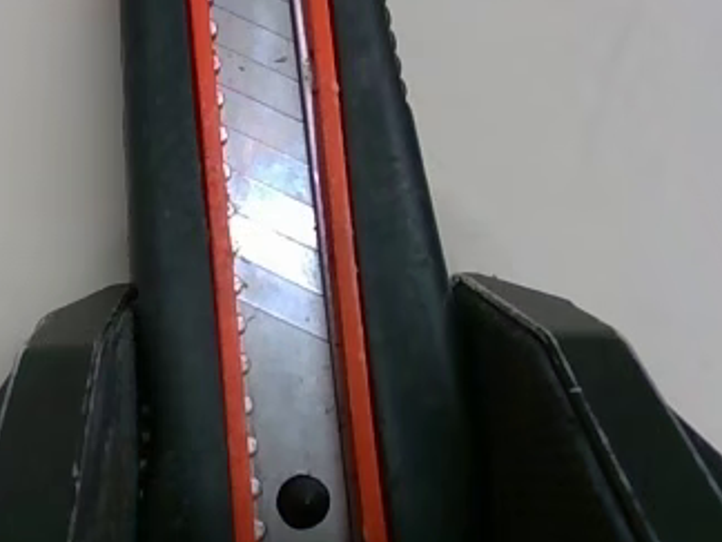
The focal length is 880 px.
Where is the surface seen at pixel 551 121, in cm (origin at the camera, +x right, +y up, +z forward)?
(2.4, 1.9, 11.6)

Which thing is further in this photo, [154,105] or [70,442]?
[154,105]

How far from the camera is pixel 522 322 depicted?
0.244 feet

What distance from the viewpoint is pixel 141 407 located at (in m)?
0.076

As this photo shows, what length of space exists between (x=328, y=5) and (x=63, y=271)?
0.043 meters

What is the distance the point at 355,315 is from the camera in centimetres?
8.3

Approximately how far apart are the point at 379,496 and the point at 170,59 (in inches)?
1.94

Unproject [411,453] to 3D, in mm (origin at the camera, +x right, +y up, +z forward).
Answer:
(4, -16, 79)

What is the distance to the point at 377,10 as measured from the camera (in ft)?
0.318

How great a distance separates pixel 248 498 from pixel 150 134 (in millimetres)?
38

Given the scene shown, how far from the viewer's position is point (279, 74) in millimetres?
93

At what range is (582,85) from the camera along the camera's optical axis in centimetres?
11.8

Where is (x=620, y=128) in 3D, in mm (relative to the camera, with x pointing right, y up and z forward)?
(33, 19, 117)

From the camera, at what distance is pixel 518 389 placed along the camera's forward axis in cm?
7.3

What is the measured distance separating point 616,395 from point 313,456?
0.093 ft

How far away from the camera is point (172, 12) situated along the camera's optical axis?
0.093 metres

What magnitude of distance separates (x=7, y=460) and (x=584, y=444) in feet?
0.135

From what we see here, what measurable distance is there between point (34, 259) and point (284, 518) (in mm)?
45

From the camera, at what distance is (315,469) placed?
0.081 meters

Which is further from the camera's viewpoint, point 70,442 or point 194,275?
point 194,275

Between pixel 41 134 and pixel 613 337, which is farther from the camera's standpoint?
pixel 41 134
